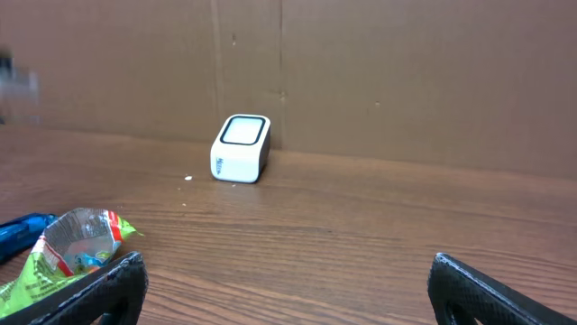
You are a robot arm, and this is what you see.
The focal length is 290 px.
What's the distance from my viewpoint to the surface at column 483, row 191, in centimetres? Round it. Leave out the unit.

50

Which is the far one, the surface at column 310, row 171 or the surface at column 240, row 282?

surface at column 310, row 171

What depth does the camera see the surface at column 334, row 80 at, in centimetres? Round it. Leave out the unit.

58

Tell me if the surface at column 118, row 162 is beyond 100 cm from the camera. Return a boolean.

False

